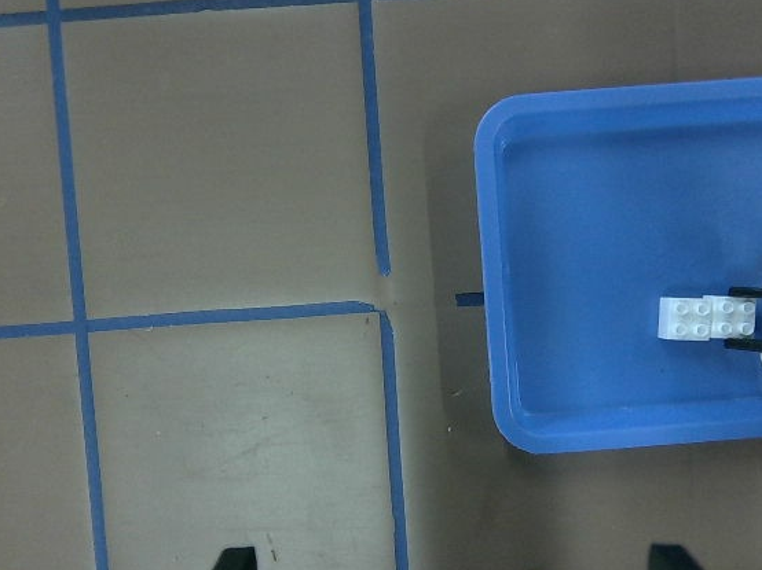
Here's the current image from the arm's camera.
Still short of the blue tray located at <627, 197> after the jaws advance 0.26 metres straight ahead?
Yep

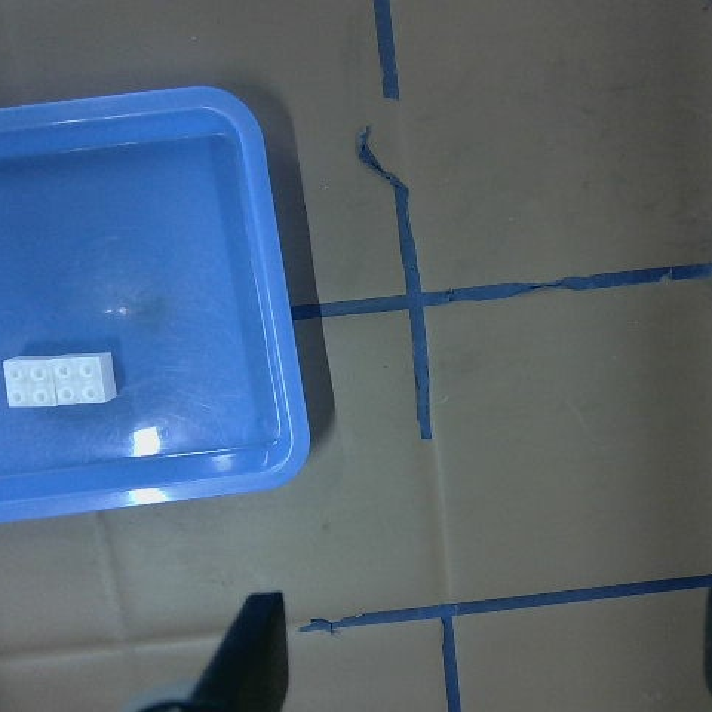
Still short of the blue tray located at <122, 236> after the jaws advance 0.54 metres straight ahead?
Nope

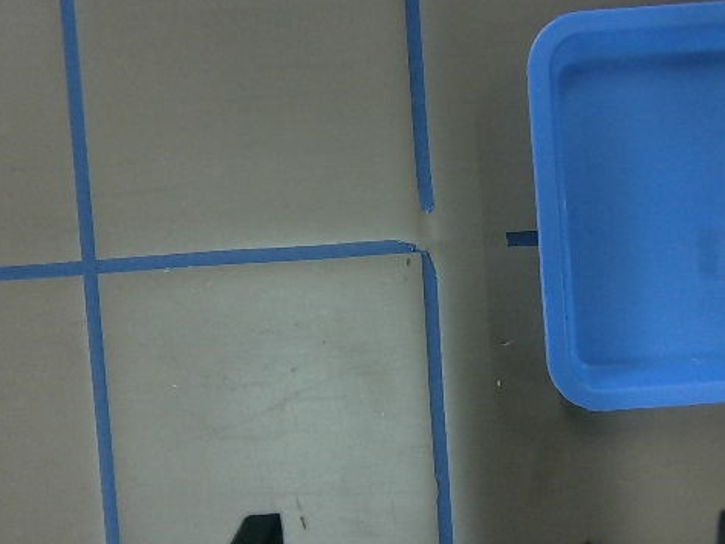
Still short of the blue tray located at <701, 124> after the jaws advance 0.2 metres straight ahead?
Yep

